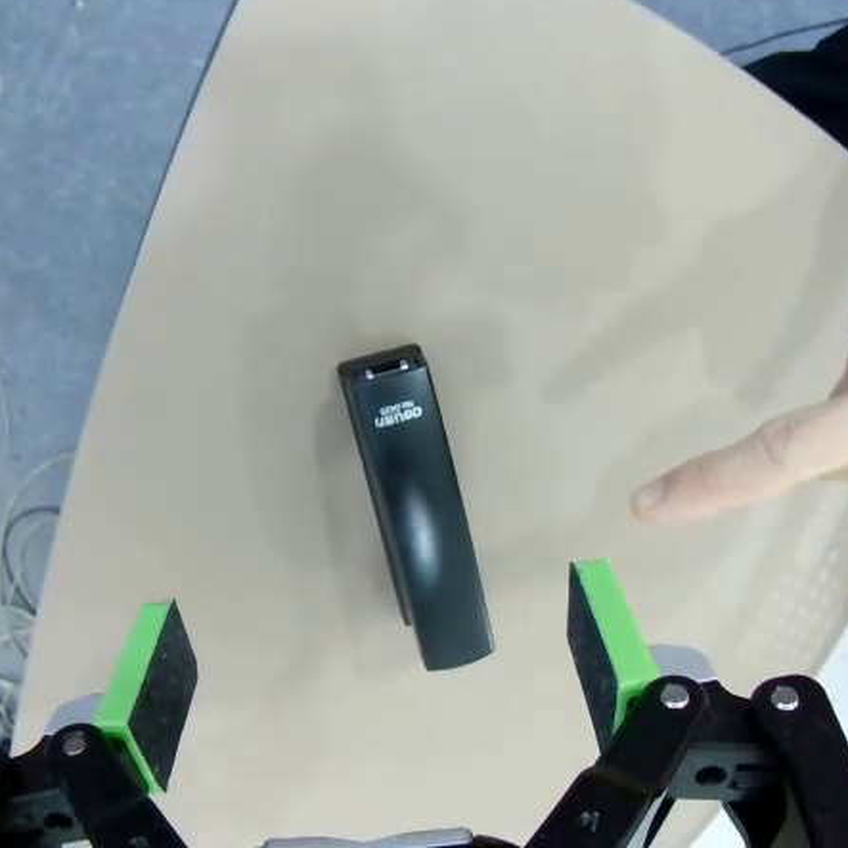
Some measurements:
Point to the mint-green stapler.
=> This photo doesn't show any mint-green stapler.
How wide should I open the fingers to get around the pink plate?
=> I can't find the pink plate in this picture.
